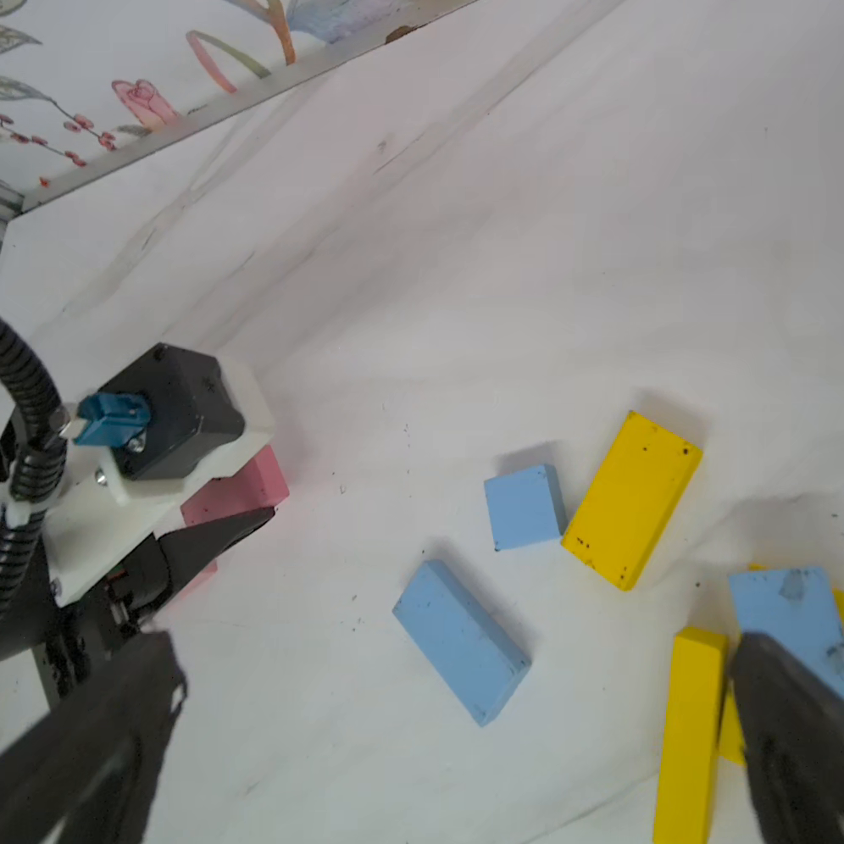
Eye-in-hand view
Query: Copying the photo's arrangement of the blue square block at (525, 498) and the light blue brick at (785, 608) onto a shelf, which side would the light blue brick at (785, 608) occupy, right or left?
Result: Right.
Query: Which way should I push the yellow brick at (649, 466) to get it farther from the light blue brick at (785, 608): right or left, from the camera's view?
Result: Left.
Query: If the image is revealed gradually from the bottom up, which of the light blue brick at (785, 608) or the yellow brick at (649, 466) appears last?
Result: The yellow brick.
